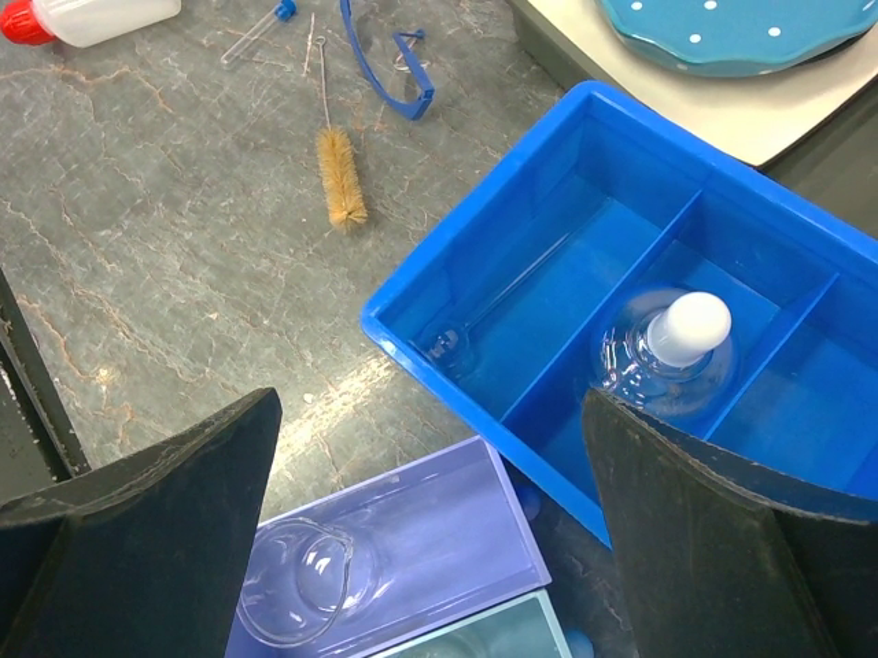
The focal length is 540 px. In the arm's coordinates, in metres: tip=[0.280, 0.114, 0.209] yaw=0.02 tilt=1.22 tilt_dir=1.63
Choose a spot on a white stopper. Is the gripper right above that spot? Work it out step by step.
White stopper: pixel (693, 328)
Spot straight below the gripper: (463, 466)
Gap right in the image ≈ 0.107 m
Gap up in the image ≈ 0.049 m
Image right, in the arm's axes = (cos(yaw), sin(yaw)) = (cos(0.02), sin(0.02)) = (1.000, 0.020)
Image up, in the arm's axes = (-sin(yaw), cos(yaw)) = (-0.020, 1.000)
Move = gap right · image right + gap up · image up = 0.107 · (1.000, 0.020) + 0.049 · (-0.020, 1.000) = (0.106, 0.051) m
New position = tip + move = (0.280, 0.114) + (0.106, 0.051) = (0.386, 0.165) m
Distance to move = √(0.106² + 0.051²) = 0.118 m
Lined up (within 0.02 m)? 0.118 ≥ 0.02, so no
